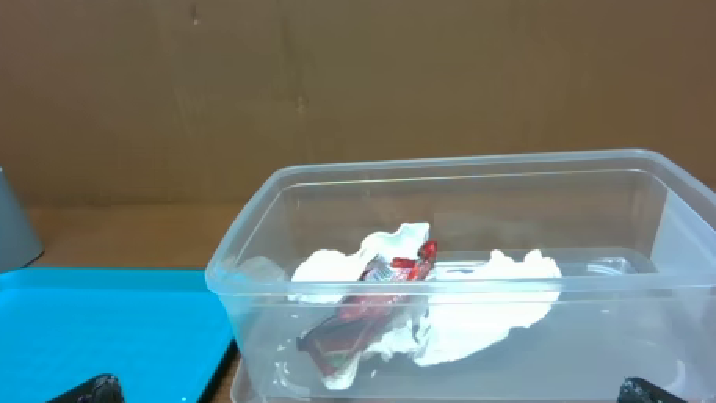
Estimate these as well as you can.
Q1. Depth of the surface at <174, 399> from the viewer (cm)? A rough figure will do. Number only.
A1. 35

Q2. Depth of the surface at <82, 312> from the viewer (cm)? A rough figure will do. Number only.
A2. 46

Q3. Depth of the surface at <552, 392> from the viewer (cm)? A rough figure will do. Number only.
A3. 30

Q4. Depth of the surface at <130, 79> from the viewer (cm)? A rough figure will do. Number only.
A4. 61

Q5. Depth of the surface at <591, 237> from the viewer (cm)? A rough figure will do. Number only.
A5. 43

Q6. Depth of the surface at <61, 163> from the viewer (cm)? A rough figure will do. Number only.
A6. 68

